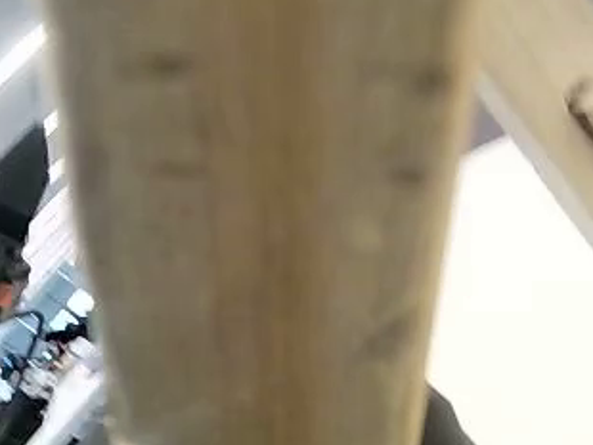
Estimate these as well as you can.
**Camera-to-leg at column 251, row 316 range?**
Approximately 4.8 centimeters.

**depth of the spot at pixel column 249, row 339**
Approximately 4.9 centimeters.

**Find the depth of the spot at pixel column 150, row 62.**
Approximately 4.3 centimeters.

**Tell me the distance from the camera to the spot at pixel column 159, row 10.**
Approximately 4.2 centimeters.

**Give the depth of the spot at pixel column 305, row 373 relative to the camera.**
Approximately 5.0 centimeters.

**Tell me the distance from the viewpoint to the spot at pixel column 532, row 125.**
Approximately 18.8 centimeters.

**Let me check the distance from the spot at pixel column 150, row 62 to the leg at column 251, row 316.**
Approximately 2.1 centimeters.

